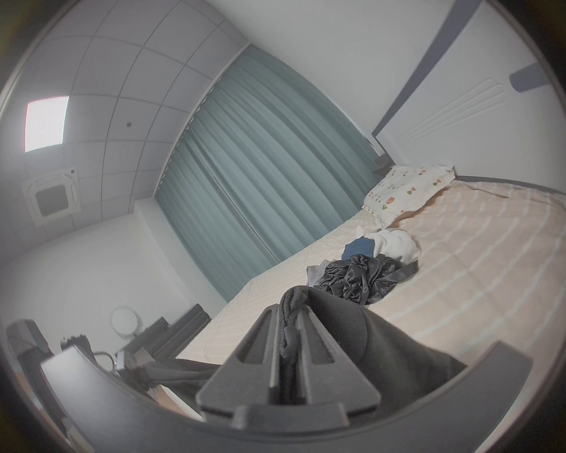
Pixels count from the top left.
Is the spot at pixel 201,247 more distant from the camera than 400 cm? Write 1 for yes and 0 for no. 0
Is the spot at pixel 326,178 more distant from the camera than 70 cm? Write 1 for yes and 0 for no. 1
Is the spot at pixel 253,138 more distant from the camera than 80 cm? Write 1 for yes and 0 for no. 1
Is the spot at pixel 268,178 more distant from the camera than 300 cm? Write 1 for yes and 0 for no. 0
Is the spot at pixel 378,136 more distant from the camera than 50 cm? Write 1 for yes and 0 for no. 1
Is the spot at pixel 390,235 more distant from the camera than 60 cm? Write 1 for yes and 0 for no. 0
